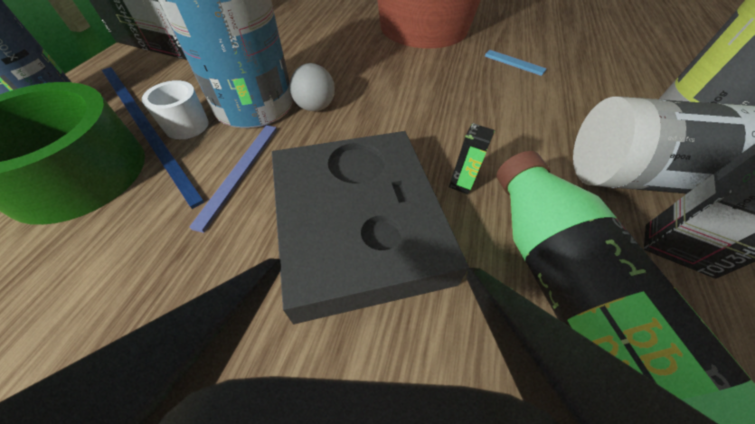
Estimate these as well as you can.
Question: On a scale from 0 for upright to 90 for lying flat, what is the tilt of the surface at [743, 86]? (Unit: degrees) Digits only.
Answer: 0

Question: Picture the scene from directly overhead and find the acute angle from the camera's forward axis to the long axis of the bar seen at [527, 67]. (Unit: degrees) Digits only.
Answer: 55

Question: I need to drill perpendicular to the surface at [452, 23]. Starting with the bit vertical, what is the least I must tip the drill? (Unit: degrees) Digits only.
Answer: 81

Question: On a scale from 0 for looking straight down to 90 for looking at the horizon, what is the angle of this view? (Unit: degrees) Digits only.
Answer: 36

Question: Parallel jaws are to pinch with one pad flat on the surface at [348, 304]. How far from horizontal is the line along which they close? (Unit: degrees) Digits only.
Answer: 0

